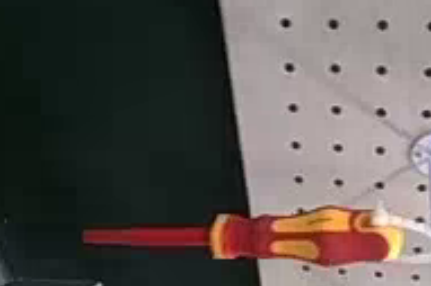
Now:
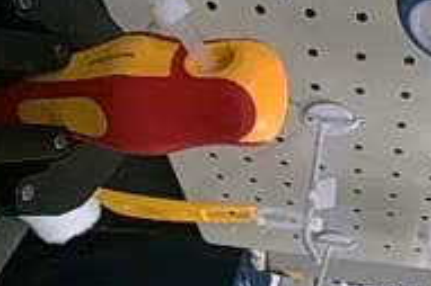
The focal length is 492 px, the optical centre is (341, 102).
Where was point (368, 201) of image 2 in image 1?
out of view
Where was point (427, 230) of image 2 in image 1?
out of view
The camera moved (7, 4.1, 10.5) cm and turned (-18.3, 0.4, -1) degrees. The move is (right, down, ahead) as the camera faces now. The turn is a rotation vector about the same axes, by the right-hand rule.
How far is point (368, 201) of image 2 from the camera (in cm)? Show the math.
In image 1: out of view, so can't triangulate
Depth by eye ≈ 40.2 cm
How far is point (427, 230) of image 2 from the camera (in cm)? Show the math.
In image 1: out of view, so can't triangulate
Depth by eye ≈ 42.3 cm
